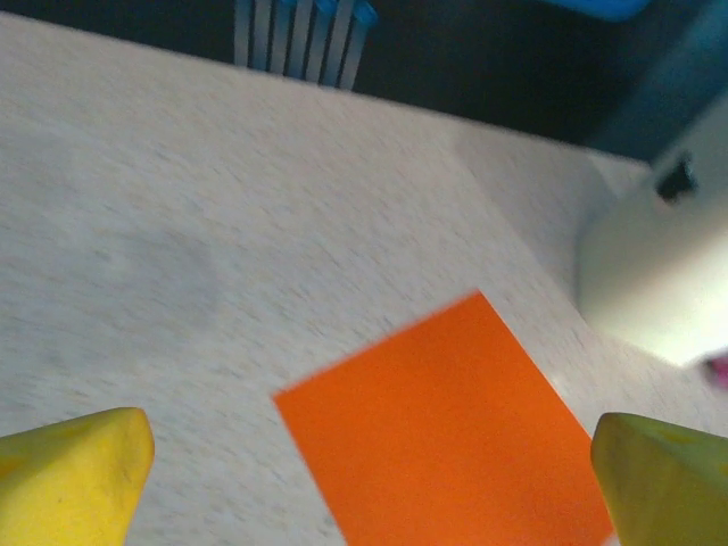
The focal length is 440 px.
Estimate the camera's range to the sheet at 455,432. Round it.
Close to 31 centimeters.
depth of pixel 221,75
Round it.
45 centimeters, roughly.
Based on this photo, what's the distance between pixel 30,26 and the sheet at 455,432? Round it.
Approximately 53 centimeters.
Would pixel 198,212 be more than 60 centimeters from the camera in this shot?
no
